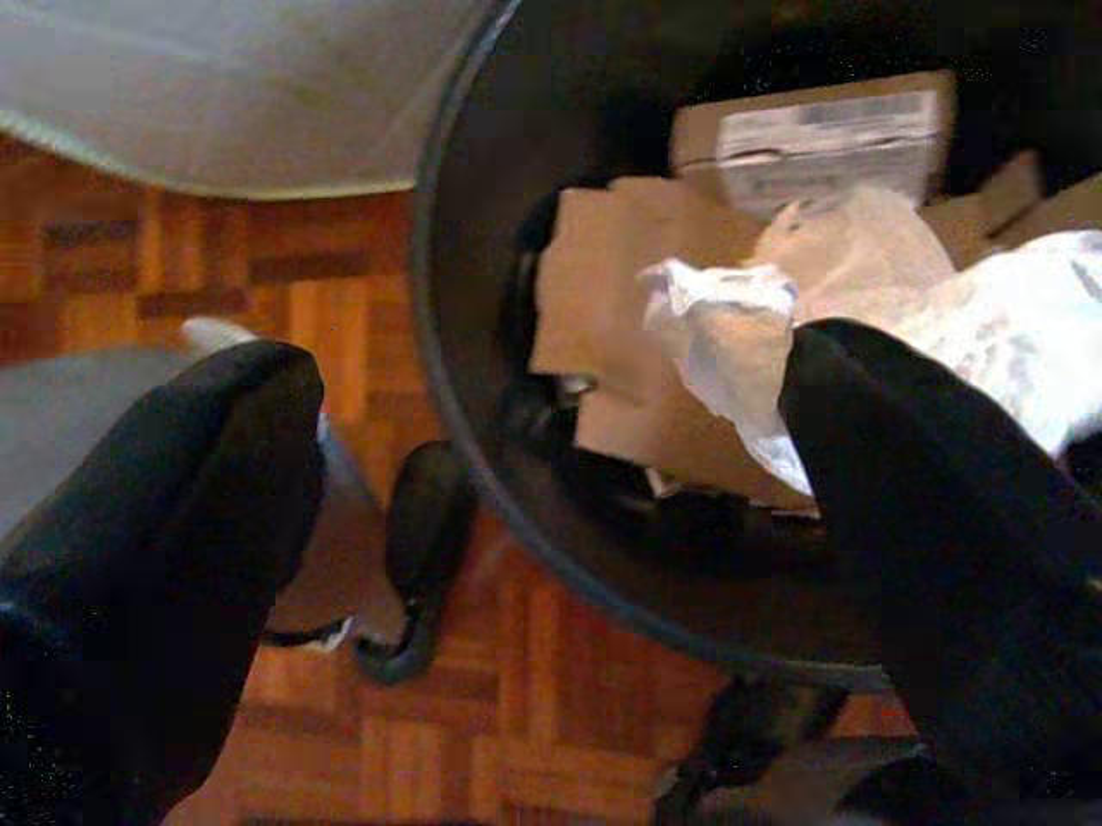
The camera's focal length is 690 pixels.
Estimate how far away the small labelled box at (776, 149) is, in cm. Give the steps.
Real span: about 12.8 cm
Edges: (671, 158), (947, 136)
Span in pixels = sqrt((947 - 671)^2 + (158 - 136)^2) = 277 px
Depth = focal length * real span / span in pixels = 690 * 12.8 / 277 = 31.9 cm
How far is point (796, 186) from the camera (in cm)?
34.9
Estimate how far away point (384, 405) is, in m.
0.60
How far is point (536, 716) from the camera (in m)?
0.58
